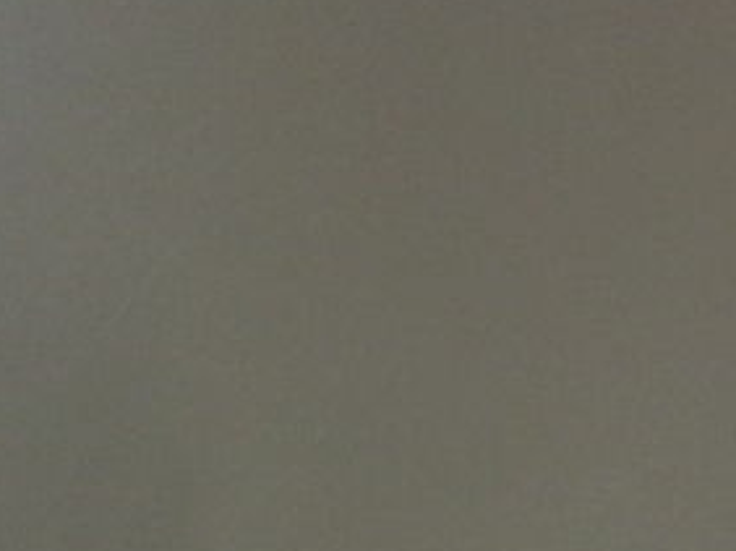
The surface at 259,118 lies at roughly 0.319 m from the camera.
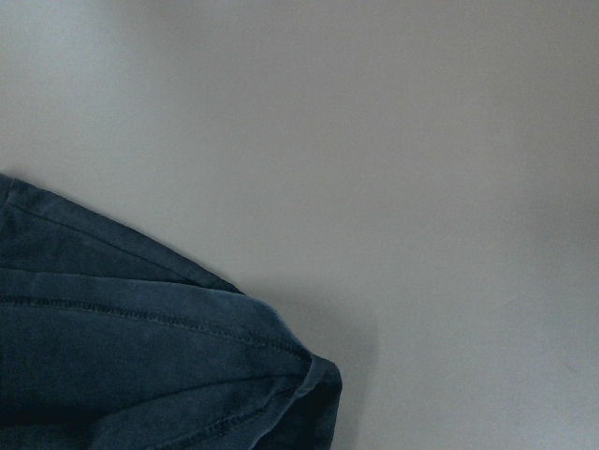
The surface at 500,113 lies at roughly 0.288 m from the camera.
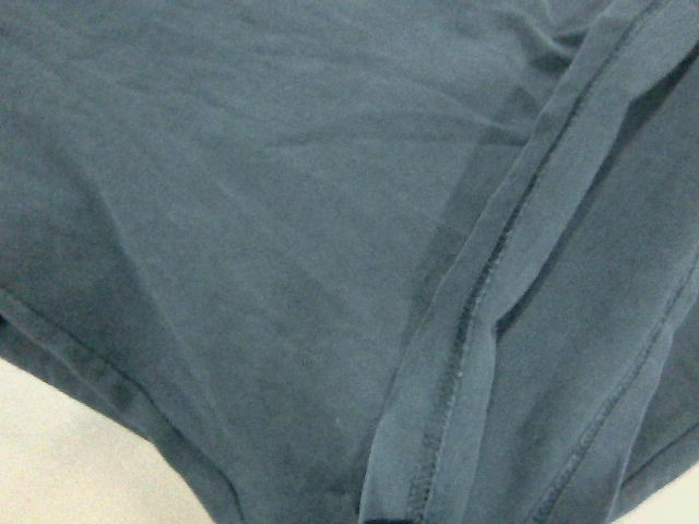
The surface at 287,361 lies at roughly 0.168 m from the camera.
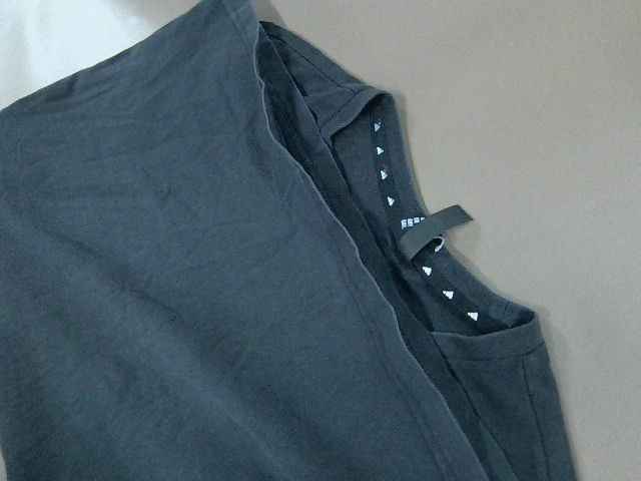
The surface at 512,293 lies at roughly 0.280 m from the camera.
